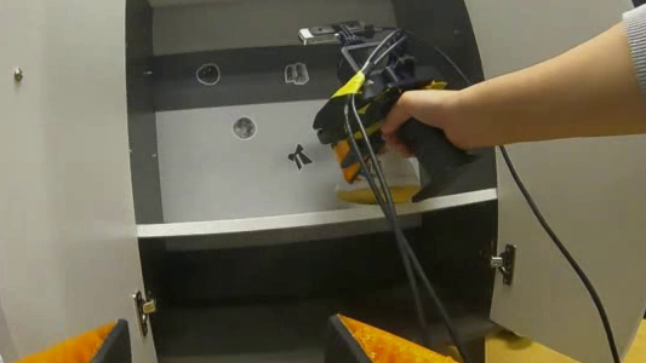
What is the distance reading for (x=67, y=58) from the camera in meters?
0.22

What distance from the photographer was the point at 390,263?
670mm

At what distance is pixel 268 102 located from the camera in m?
0.63

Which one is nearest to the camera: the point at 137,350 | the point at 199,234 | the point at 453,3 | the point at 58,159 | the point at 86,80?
the point at 58,159

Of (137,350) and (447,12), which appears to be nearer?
(137,350)

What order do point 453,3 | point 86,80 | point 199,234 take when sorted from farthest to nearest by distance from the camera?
point 453,3, point 199,234, point 86,80

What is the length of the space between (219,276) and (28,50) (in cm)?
52.1

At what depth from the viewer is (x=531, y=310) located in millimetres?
394

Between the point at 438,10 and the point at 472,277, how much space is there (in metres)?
0.45

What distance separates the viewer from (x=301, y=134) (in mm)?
647

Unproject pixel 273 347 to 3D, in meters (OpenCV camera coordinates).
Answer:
(-0.051, 0.236, 0.440)

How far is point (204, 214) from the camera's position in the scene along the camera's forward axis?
0.63 metres

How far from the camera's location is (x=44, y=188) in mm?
183

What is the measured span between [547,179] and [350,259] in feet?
1.23

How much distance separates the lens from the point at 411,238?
2.246 feet

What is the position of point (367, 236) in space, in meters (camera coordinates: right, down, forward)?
(0.079, 0.106, 0.656)

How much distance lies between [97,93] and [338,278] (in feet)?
1.68

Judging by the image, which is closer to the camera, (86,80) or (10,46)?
(10,46)

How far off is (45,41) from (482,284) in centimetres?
57.7

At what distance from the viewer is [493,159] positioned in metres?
0.47

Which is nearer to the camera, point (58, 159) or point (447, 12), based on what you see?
point (58, 159)

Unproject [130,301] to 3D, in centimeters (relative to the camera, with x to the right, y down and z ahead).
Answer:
(-17.2, 13.2, 31.2)

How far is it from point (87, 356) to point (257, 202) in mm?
540
